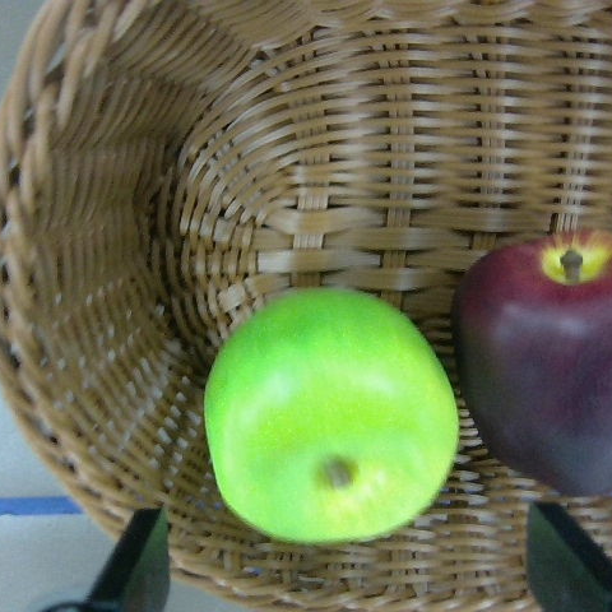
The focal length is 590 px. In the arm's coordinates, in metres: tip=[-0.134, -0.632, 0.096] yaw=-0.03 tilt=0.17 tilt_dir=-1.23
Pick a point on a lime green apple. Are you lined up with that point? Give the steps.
Lime green apple: at (332, 415)
Going straight down, the gripper lands at: (336, 489)
Gap right in the image ~ -0.001 m
Gap up in the image ~ 0.025 m
Image right, in the arm's axes = (cos(yaw), sin(yaw)) = (cos(-0.03), sin(-0.03)) = (1.000, -0.030)
Image up, in the arm's axes = (-sin(yaw), cos(yaw)) = (0.030, 1.000)
Move = gap right * image right + gap up * image up = -0.001 * (1.000, -0.030) + 0.025 * (0.030, 1.000) = (0.000, 0.025) m
Goal = tip + move = (-0.134, -0.632) + (0.000, 0.025) = (-0.134, -0.607) m
Length of the move = sqrt(0.000**2 + 0.025**2) = 0.025 m
Lined up (within 0.02 m)? 0.025 >= 0.02, so no
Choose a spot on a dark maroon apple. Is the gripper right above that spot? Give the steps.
Dark maroon apple: at (579, 325)
Going straight down, the gripper lands at: (336, 489)
Gap right in the image ~ 0.074 m
Gap up in the image ~ 0.045 m
Image right, in the arm's axes = (cos(yaw), sin(yaw)) = (cos(-0.03), sin(-0.03)) = (1.000, -0.030)
Image up, in the arm's axes = (-sin(yaw), cos(yaw)) = (0.030, 1.000)
Move = gap right * image right + gap up * image up = 0.074 * (1.000, -0.030) + 0.045 * (0.030, 1.000) = (0.075, 0.043) m
Goal = tip + move = (-0.134, -0.632) + (0.075, 0.043) = (-0.059, -0.589) m
Length of the move = sqrt(0.075**2 + 0.043**2) = 0.086 m
Lined up (within 0.02 m)? 0.086 >= 0.02, so no
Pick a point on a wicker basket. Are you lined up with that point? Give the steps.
Wicker basket: at (202, 158)
Going straight down, the gripper lands at: (336, 489)
Gap right in the image ~ -0.040 m
Gap up in the image ~ 0.094 m
Image right, in the arm's axes = (cos(yaw), sin(yaw)) = (cos(-0.03), sin(-0.03)) = (1.000, -0.030)
Image up, in the arm's axes = (-sin(yaw), cos(yaw)) = (0.030, 1.000)
Move = gap right * image right + gap up * image up = -0.040 * (1.000, -0.030) + 0.094 * (0.030, 1.000) = (-0.037, 0.095) m
Goal = tip + move = (-0.134, -0.632) + (-0.037, 0.095) = (-0.171, -0.537) m
Length of the move = sqrt((-0.037)**2 + 0.095**2) = 0.102 m
Lined up (within 0.02 m)? 0.102 >= 0.02, so no
